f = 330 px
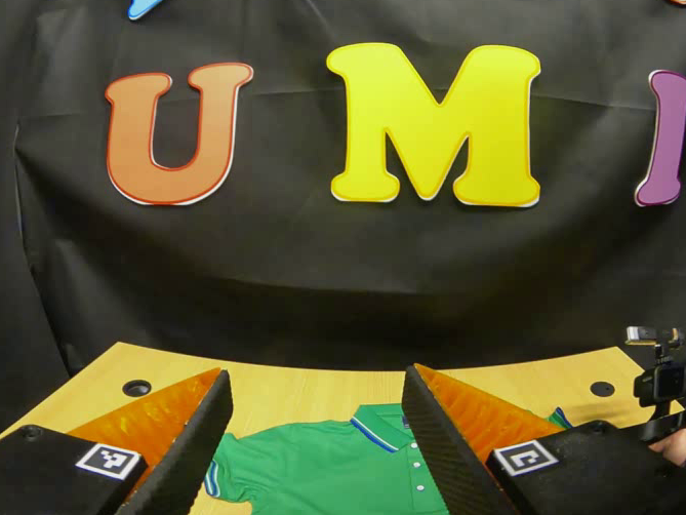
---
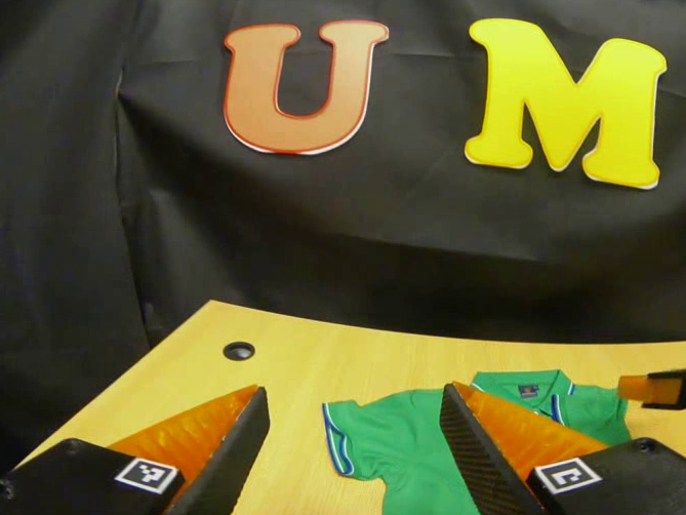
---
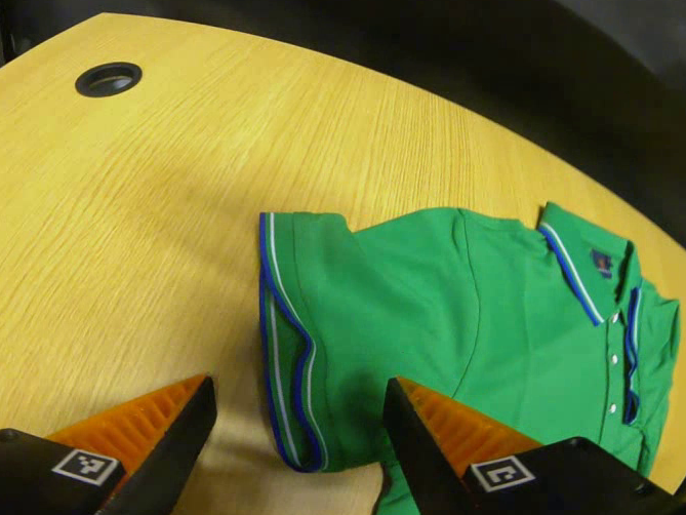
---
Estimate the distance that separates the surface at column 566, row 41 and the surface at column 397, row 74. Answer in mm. About 167 mm
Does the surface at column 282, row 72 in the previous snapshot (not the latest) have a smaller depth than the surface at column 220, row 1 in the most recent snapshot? No
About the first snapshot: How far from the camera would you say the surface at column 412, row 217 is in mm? About 447 mm
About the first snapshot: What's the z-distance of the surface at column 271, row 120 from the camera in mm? About 411 mm
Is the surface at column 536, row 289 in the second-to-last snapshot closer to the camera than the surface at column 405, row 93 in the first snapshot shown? No
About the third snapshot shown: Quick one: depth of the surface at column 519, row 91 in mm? About 236 mm
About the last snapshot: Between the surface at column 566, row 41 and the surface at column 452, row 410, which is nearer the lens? The surface at column 452, row 410
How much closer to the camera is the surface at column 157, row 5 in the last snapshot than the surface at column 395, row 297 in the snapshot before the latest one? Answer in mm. 352 mm
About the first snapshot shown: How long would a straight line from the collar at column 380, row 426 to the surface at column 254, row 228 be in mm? About 358 mm
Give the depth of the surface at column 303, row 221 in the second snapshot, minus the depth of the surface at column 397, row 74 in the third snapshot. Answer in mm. 235 mm
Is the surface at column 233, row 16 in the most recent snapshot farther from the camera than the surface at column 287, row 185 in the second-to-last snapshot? No
